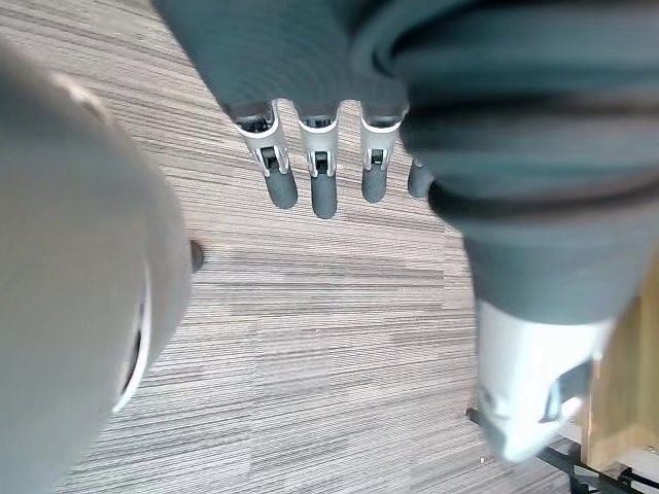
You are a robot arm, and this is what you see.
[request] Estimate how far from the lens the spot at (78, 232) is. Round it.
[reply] 5 in.
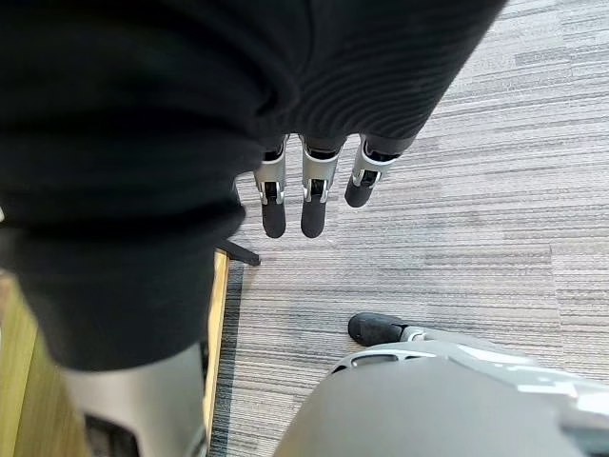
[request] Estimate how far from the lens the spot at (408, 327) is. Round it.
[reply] 19 in.
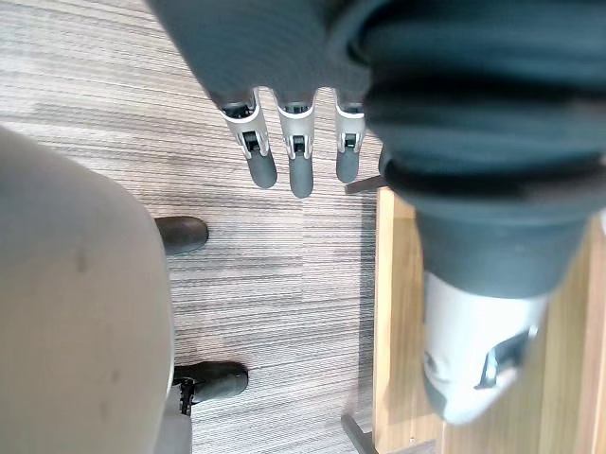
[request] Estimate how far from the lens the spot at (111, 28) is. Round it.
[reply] 17 in.
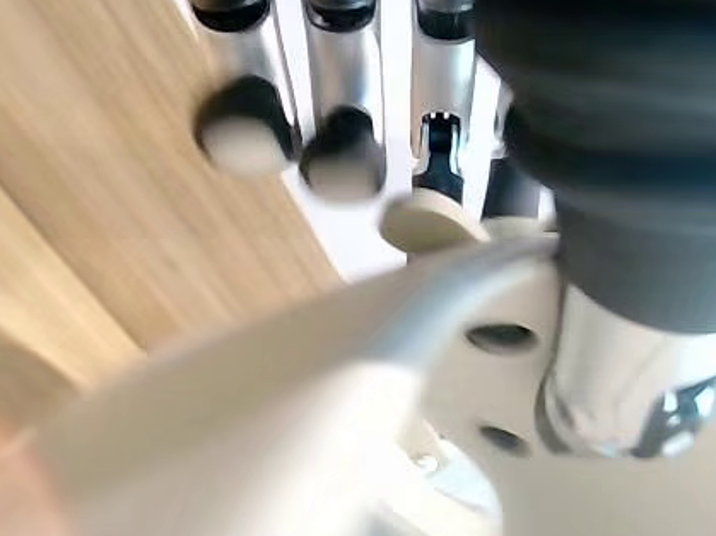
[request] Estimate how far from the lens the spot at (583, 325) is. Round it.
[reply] 3 in.
